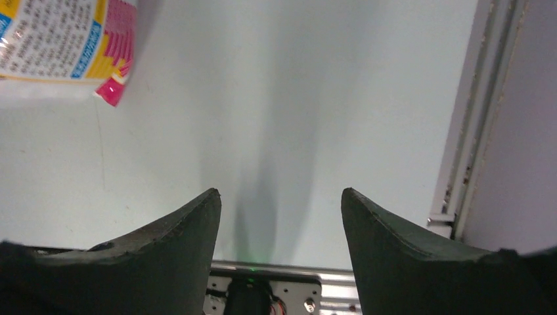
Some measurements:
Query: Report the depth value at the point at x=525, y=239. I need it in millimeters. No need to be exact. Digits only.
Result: 313
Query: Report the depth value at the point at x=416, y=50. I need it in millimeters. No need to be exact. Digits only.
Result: 312
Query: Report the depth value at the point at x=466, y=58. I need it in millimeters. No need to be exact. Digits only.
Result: 314
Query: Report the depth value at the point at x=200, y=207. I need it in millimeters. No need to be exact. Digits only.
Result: 112
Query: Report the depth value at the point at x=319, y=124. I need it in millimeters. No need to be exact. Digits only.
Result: 338
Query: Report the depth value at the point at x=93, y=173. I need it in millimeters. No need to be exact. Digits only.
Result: 363
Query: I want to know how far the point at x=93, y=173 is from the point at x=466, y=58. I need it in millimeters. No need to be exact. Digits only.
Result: 473
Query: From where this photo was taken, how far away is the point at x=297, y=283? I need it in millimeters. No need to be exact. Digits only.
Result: 395
